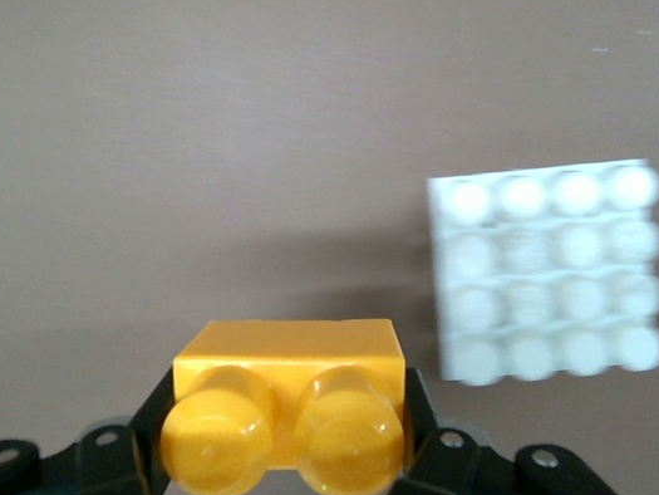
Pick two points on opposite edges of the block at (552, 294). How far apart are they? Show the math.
Actual size ≈ 12.2 cm
Edges: (542, 168), (559, 370)
Size in pixels = √((559 − 542)² + (370 − 168)²) = 203 px
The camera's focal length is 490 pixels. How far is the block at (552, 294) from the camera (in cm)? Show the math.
Depth = focal length × actual size / size in pixels = 490 × 12.2 / 203 = 29.4 cm
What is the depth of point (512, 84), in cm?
29.3
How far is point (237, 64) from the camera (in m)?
0.295
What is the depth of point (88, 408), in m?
0.316
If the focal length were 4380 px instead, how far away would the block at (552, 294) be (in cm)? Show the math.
Depth = focal length × actual size / size in pixels = 4380 × 12.2 / 203 = 263.2 cm
